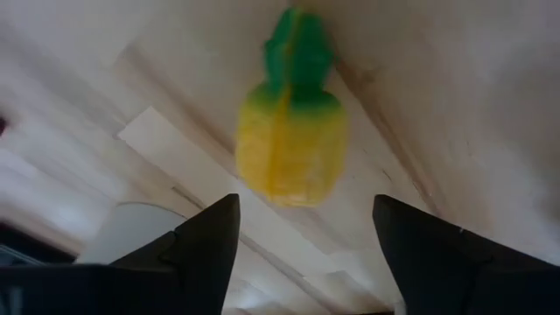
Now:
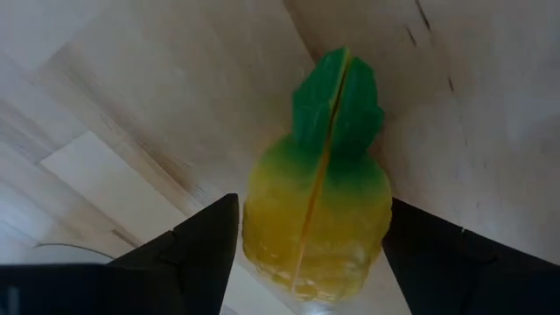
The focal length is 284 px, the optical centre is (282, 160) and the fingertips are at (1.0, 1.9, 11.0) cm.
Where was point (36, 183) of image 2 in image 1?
[114, 152]
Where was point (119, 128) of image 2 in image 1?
[172, 102]
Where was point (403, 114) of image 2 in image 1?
[385, 67]
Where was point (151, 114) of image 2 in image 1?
[194, 88]
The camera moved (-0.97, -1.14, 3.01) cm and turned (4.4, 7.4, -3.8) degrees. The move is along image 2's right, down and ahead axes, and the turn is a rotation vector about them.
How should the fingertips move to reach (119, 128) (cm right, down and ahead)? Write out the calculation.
Same point in image 1: (172, 102)
Lens distortion: small
Without the rotation = (172, 102) rotated by (-4.4, -7.4, 3.8) degrees = (133, 113)
Shift in y = 113 − 128 = -15 px
Pixels from centre = 113 − 160 = -47 px
Depth = (focal length × move down − pixels from centre × move ahead) / shift = (284 × (-1.14) − (-47) × 3.01) / (-15) = (-323.76 − (-141.47)) / (-15) = -182.29 / (-15) = 12.2 cm
Right of the camera = (x − centre x) × depth / focal length = (119 − 282) × 12.2 / 284 = -7.0 cm
Down from the camera = (y − centre y) × depth / focal length = (128 − 160) × 12.2 / 284 = -1.4 cm
From the fingertips = (right, down, depth) − fingertips = (-7.0, -1.4, 12.2) − (1.0, 1.9, 11.0) = (-8.0, -3.3, 1.2) cm
Between the fingers? no
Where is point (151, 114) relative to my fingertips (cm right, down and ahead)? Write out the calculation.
Same point in image 1: (194, 88)
Lens distortion: small
Without the rotation = (194, 88) rotated by (-4.4, -7.4, 3.8) degrees = (158, 101)
Shift in y = 101 − 114 = -13 px
Pixels from centre = 101 − 160 = -59 px
Depth = (focal length × move down − pixels from centre × move ahead) / shift = (284 × (-1.14) − (-59) × 3.01) / (-13) = (-323.76 − (-177.59)) / (-13) = -146.17 / (-13) = 11.2 cm
Right of the camera = (x − centre x) × depth / focal length = (151 − 282) × 11.2 / 284 = -5.2 cm
Down from the camera = (y − centre y) × depth / focal length = (114 − 160) × 11.2 / 284 = -1.8 cm
From the fingertips = (right, down, depth) − fingertips = (-5.2, -1.8, 11.2) − (1.0, 1.9, 11.0) = (-6.2, -3.7, 0.2) cm
Between the fingers? no
